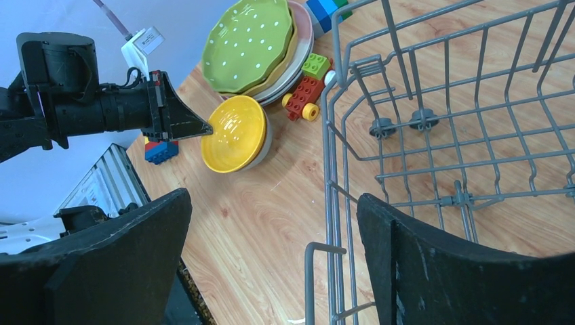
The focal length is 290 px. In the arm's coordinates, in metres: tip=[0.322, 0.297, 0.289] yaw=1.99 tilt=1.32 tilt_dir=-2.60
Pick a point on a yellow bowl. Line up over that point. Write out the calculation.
Yellow bowl: at (232, 145)
Going straight down, the gripper lands at: (342, 234)
Offset right in the picture ≈ -0.199 m
Offset up in the picture ≈ 0.173 m
Picture right, in the arm's axes = (cos(yaw), sin(yaw)) = (cos(1.99), sin(1.99)) = (-0.407, 0.913)
Picture up, in the arm's axes = (-sin(yaw), cos(yaw)) = (-0.913, -0.407)
Move = offset right × picture right + offset up × picture up = -0.199 × (-0.407, 0.913) + 0.173 × (-0.913, -0.407) = (-0.077, -0.252) m
New position = tip + move = (0.322, 0.297) + (-0.077, -0.252) = (0.245, 0.045) m
Length of the move = √((-0.077)² + (-0.252)²) = 0.264 m
Lined up already (within 0.02 m)? 0.264 ≥ 0.02, so no
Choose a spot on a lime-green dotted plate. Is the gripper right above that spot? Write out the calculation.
Lime-green dotted plate: at (250, 35)
Going straight down, the gripper lands at: (342, 234)
Offset right in the picture ≈ -0.155 m
Offset up in the picture ≈ 0.369 m
Picture right, in the arm's axes = (cos(yaw), sin(yaw)) = (cos(1.99), sin(1.99)) = (-0.407, 0.913)
Picture up, in the arm's axes = (-sin(yaw), cos(yaw)) = (-0.913, -0.407)
Move = offset right × picture right + offset up × picture up = -0.155 × (-0.407, 0.913) + 0.369 × (-0.913, -0.407) = (-0.274, -0.292) m
New position = tip + move = (0.322, 0.297) + (-0.274, -0.292) = (0.048, 0.005) m
Length of the move = √((-0.274)² + (-0.292)²) = 0.400 m
Lined up (within 0.02 m)? 0.400 ≥ 0.02, so no
